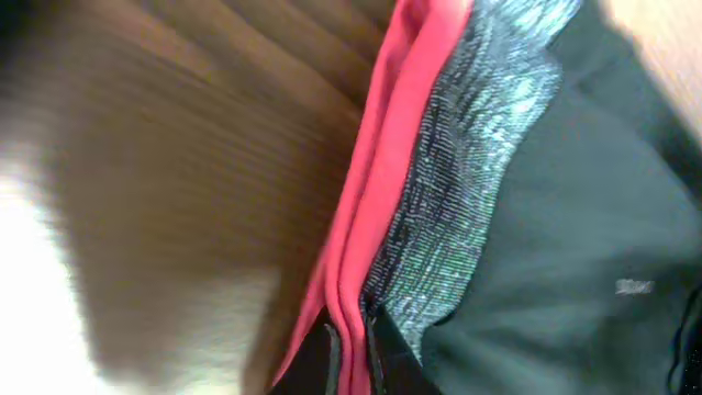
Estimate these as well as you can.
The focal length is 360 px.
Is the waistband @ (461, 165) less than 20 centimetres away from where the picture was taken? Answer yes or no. yes
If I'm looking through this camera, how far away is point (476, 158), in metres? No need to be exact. 0.13 metres
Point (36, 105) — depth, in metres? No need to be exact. 0.08 metres
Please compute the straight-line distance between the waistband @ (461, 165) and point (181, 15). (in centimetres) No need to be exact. 9 centimetres
